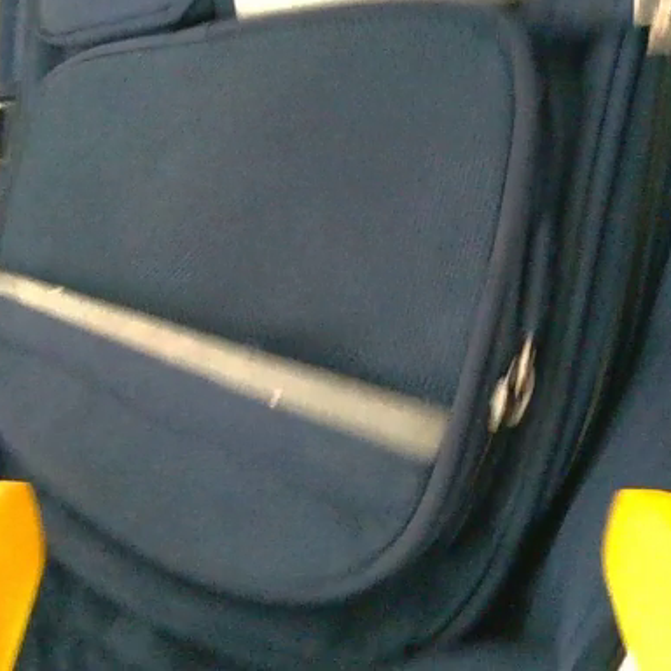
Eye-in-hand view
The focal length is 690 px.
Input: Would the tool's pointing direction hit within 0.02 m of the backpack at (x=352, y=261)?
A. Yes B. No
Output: A
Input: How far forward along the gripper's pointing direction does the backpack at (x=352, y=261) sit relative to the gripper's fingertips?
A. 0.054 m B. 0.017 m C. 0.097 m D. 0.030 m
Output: C
